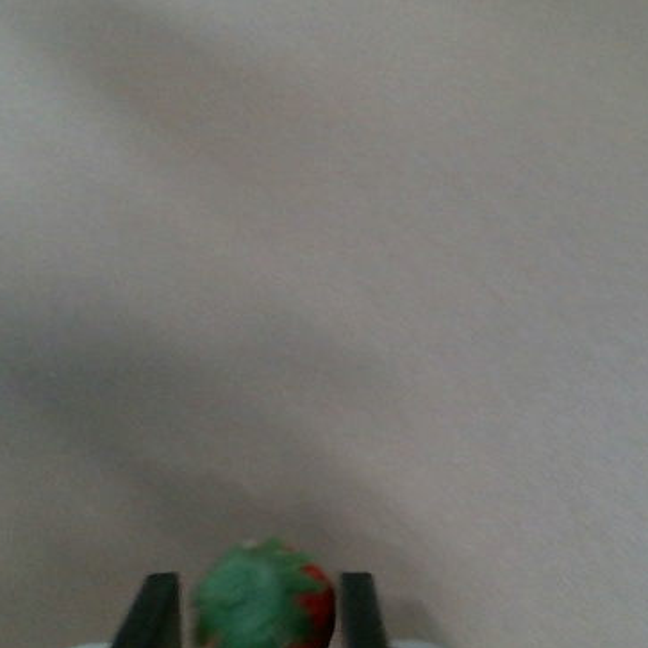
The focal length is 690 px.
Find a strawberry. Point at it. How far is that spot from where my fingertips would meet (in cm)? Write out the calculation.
Where the fingertips would meet: pixel (258, 611), depth: about 16.4 cm
Strawberry: pixel (266, 598), depth: about 14.0 cm
Ahead = object depth - fingertip depth = 14.0 - 16.4 = -2.4 cm
Right of the fingertips: about 0.3 cm
Down from the fingertips: about -1.1 cm
Total distance = sqrt(ahead^2 + right^2 + down^2) = sqrt((-2.4)^2 + 0.3^2 + (-1.1)^2) = 2.7 cm
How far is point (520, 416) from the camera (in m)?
0.178
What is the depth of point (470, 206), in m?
0.189
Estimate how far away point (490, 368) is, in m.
0.182
